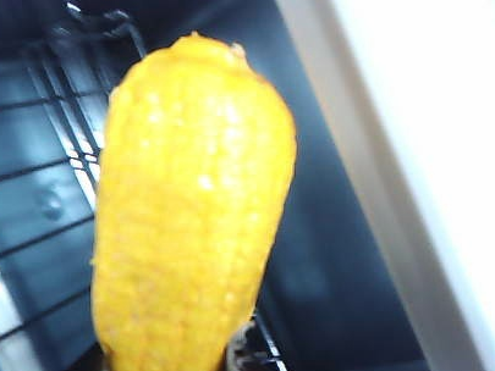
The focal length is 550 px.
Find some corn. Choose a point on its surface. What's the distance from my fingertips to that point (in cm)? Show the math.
Where the fingertips would meet: at (168, 357), depth ≈ 13.4 cm
Corn: at (198, 158), depth ≈ 11.3 cm
Forward = object depth − fingertip depth = 11.3 − 13.4 = -2.1 cm
Right of the fingertips ≈ 0.6 cm
Down from the fingertips ≈ -4.5 cm
Distance = √(forward² + right² + down²) = √((-2.1)² + 0.6² + (-4.5)²) = 5.0 cm
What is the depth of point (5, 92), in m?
0.26
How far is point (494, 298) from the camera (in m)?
0.11
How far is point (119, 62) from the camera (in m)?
0.30
